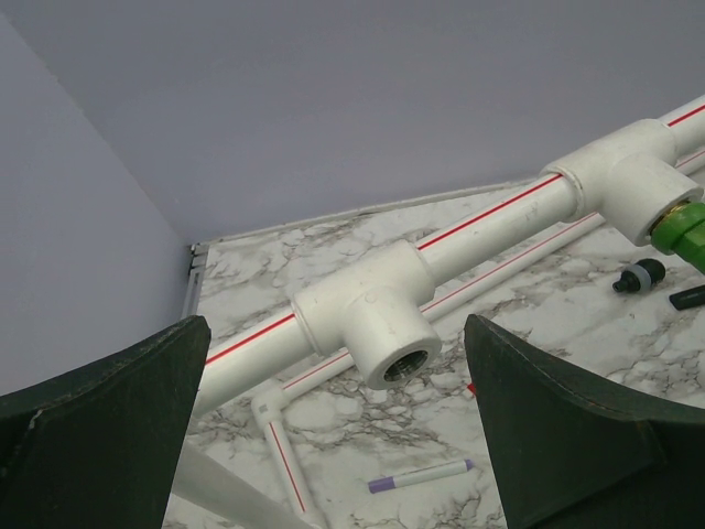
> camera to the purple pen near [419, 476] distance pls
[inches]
Its depth is about 19.7 in.
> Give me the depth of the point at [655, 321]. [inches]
I'd estimate 22.1 in.
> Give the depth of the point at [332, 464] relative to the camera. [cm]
Somewhere near 53.0 cm.
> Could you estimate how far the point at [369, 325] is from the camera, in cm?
The camera is 18.2 cm from the point at [369, 325].
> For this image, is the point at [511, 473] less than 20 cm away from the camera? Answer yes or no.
Yes
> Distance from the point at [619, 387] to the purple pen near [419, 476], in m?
Close to 0.470 m.
